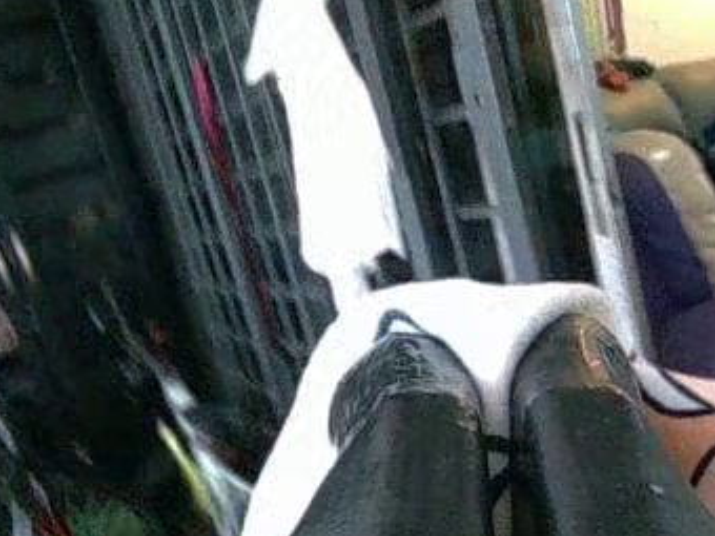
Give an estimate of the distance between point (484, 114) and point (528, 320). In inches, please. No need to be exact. 39 in
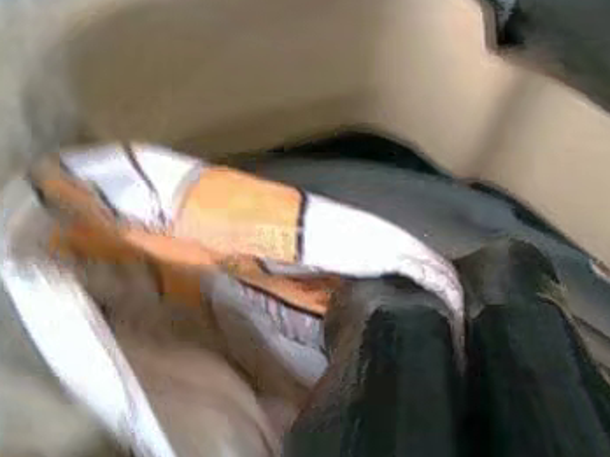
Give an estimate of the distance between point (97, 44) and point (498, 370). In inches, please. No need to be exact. 7 in
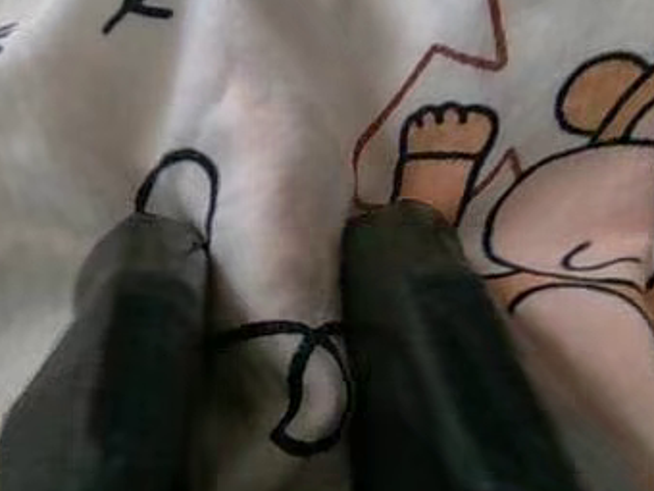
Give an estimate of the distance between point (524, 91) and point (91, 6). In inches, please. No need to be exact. 2 in
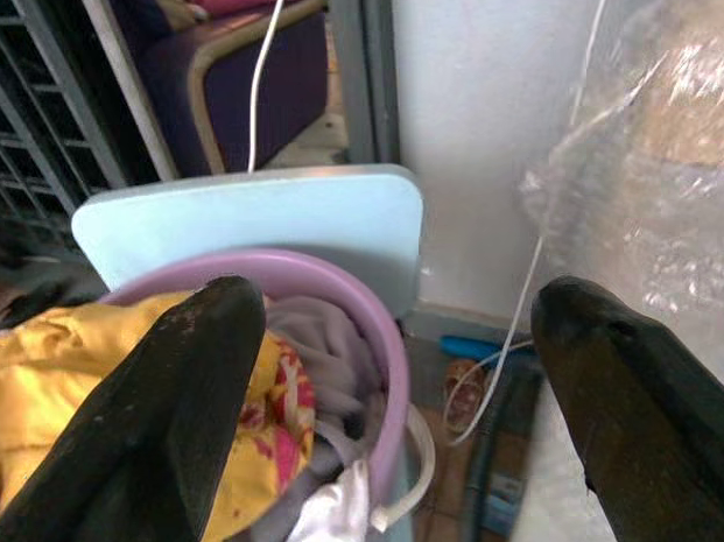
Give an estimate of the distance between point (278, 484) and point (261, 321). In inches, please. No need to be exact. 7 in
